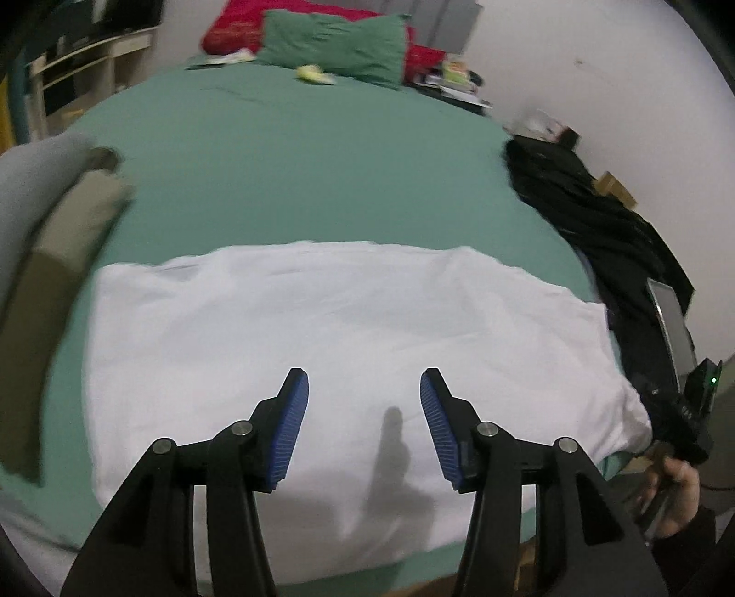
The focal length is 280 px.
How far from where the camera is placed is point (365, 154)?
414 millimetres

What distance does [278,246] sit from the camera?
25.4 centimetres

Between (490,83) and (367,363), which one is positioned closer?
(367,363)

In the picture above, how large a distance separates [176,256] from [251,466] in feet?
0.74

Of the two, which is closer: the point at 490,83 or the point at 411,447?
the point at 411,447

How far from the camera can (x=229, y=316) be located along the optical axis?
0.20 metres

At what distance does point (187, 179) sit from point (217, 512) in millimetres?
360

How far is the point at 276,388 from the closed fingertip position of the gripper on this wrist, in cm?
8.3

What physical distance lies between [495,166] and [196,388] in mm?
732

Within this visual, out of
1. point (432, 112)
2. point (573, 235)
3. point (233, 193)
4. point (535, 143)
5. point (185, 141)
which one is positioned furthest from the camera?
point (432, 112)

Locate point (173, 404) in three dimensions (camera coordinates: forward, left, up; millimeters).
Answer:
(147, 125, -68)

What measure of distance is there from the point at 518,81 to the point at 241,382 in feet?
7.76

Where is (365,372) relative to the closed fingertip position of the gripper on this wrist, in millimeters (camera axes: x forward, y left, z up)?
(78, -2, -19)

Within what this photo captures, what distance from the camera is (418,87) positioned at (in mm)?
979

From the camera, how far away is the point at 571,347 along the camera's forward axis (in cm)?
28.9

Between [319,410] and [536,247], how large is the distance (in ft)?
1.41

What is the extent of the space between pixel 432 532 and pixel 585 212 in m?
0.59

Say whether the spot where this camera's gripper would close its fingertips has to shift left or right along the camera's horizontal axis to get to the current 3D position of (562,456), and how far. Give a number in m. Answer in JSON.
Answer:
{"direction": "right", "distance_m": 0.057}

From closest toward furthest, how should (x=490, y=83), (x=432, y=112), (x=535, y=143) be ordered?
(x=535, y=143)
(x=432, y=112)
(x=490, y=83)

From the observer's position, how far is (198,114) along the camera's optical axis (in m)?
0.40

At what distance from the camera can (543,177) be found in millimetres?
495

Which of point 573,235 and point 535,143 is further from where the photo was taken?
point 535,143

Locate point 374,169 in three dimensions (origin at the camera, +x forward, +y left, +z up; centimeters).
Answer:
(39.1, -1.6, 19.7)

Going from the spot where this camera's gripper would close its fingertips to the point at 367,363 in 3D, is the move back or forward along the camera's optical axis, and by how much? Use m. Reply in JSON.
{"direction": "forward", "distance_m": 0.082}

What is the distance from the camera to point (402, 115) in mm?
625

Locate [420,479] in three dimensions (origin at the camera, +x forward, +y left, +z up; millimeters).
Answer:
(167, -40, -125)

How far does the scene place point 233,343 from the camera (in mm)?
191
